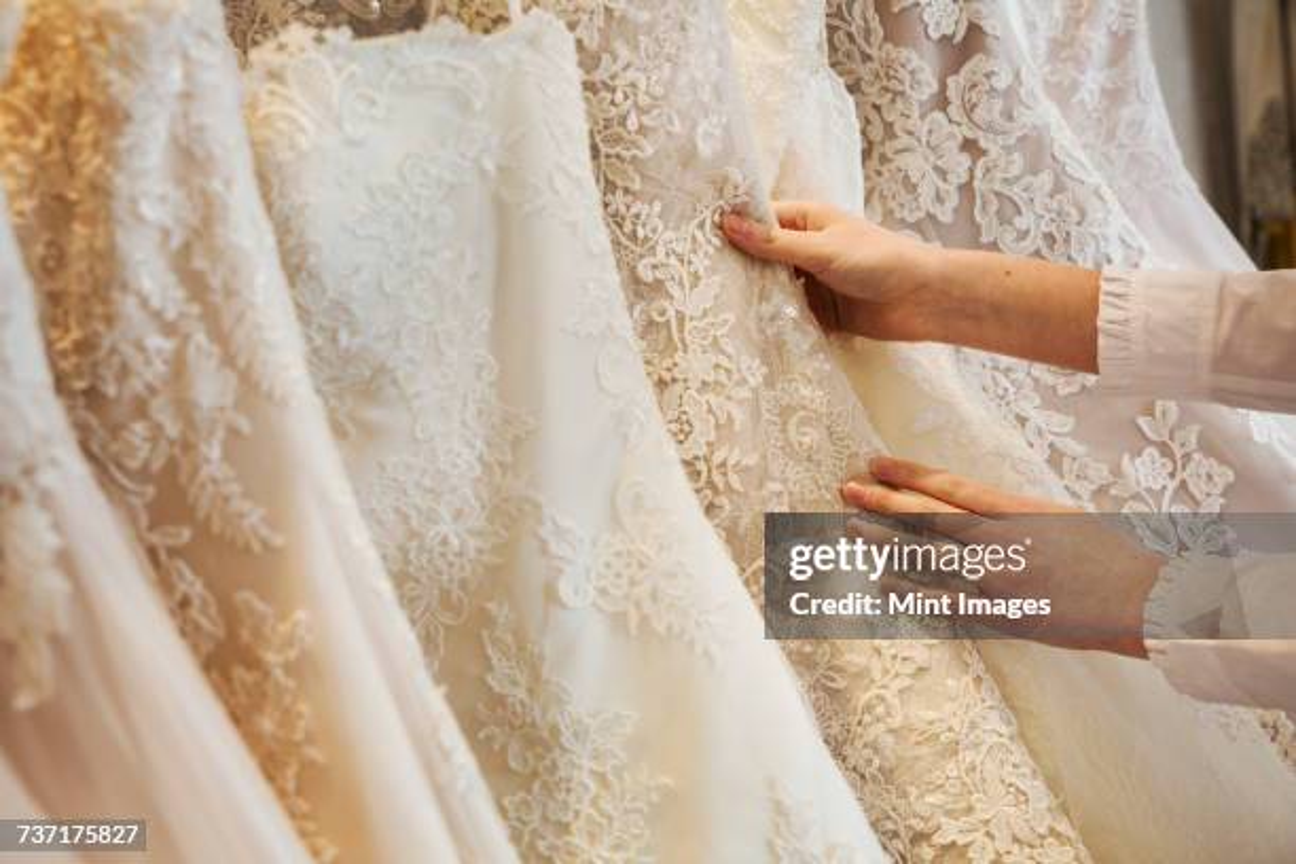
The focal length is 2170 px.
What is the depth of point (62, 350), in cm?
97.6
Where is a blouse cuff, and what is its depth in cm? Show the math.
Location: (1157, 333)
Opposite edges: (1144, 394), (1165, 272)
Size in the image = sqrt((1165 - 1144)^2 + (394 - 272)^2) = 124 px
True size: about 7.3 cm
Depth = focal length * true size / size in the image = 2170 * 7.3 / 124 = 127.8 cm
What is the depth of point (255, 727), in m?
0.988
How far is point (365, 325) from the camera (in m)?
1.086
